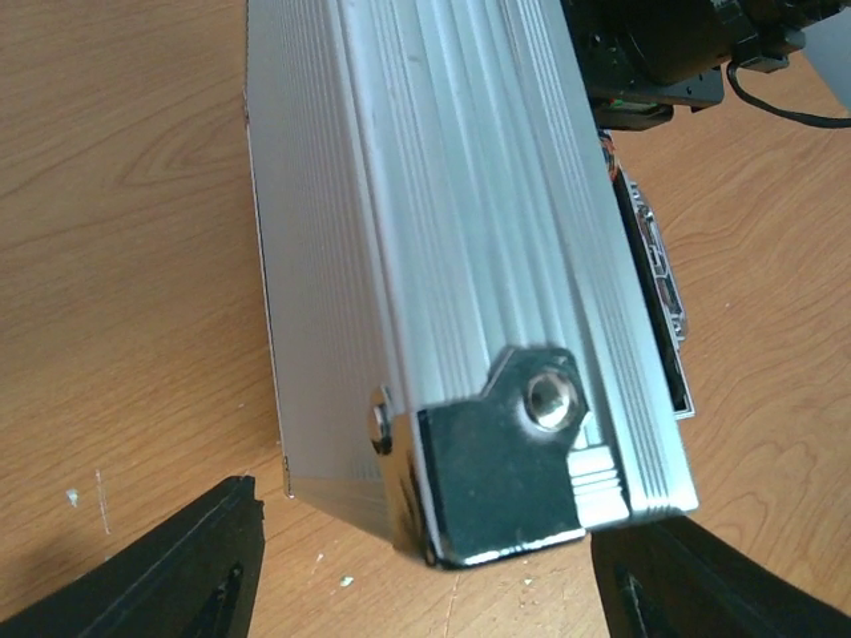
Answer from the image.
Query: lateral delta fingertips to the metal case at (476,412)
Answer in cm.
Result: right: 0.5 cm
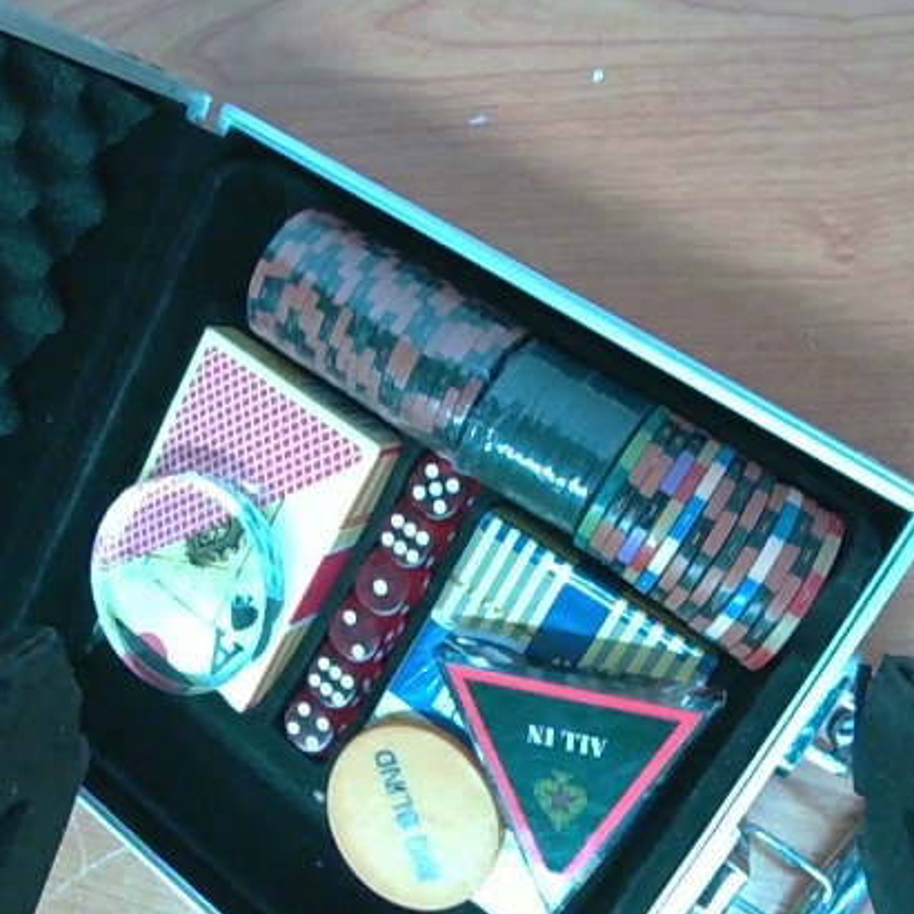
Query: lateral delta fingertips to the triangle at (579,748)
Options: right: 2.5 cm | left: 2.5 cm
Result: right: 2.5 cm
